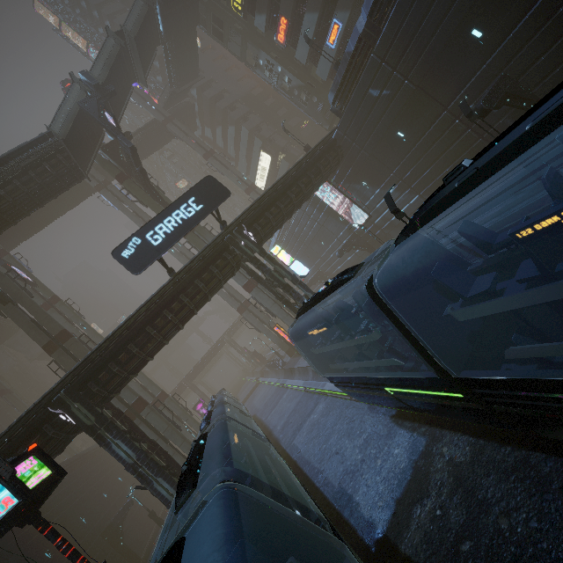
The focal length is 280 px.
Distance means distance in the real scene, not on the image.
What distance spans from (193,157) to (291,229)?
51.6 metres

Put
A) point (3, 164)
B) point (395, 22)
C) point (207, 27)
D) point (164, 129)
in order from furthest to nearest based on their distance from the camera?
point (164, 129), point (207, 27), point (3, 164), point (395, 22)

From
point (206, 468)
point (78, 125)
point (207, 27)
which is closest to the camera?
point (206, 468)

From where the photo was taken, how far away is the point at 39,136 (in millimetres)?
23141

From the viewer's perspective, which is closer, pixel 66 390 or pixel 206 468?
pixel 206 468

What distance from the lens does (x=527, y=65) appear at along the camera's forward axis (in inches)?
561

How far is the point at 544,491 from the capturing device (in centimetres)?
623

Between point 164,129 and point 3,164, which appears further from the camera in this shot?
point 164,129

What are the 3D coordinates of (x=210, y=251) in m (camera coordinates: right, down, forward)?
(-4.77, -2.04, 18.95)

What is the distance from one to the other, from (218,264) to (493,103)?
17273 mm

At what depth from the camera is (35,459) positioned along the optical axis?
919cm

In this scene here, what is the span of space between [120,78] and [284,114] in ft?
93.7

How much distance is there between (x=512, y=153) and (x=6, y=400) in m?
64.6

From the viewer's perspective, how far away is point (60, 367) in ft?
79.2

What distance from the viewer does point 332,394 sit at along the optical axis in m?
19.8

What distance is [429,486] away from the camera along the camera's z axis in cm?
867

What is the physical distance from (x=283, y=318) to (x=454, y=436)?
67.3ft

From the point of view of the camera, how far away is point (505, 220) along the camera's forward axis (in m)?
14.4

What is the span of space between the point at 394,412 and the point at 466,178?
463 inches

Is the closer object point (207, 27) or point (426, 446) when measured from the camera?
point (426, 446)

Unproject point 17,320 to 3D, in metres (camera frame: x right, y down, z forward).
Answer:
(-22.85, 3.38, 24.33)

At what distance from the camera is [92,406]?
15469mm

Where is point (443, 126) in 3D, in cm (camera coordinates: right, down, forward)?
(1069, -1023, 1855)
